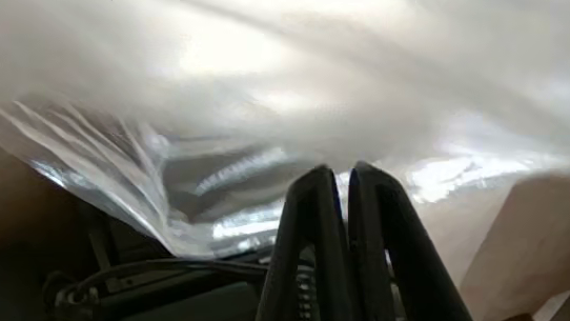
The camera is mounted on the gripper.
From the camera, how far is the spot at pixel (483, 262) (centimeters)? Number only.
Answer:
114.2
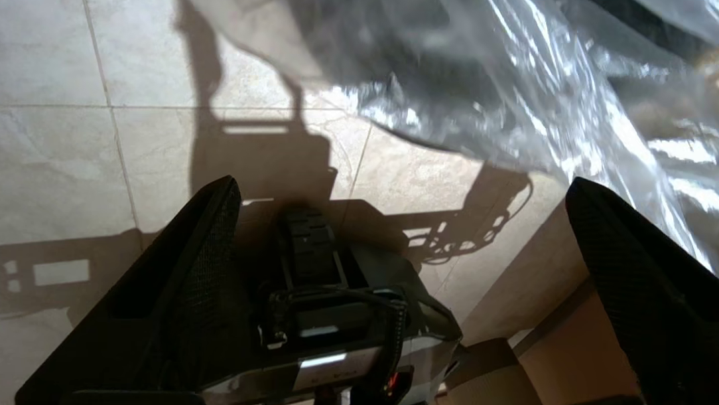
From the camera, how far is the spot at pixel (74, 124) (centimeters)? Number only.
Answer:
46.5
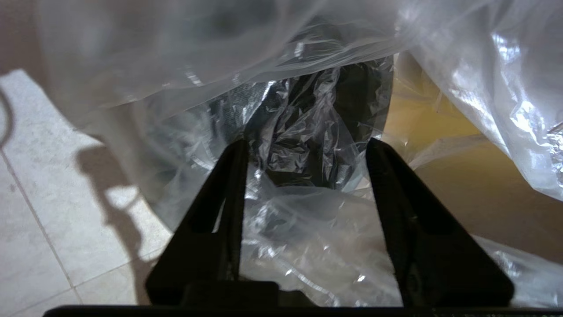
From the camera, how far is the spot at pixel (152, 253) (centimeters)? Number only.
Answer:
53.1
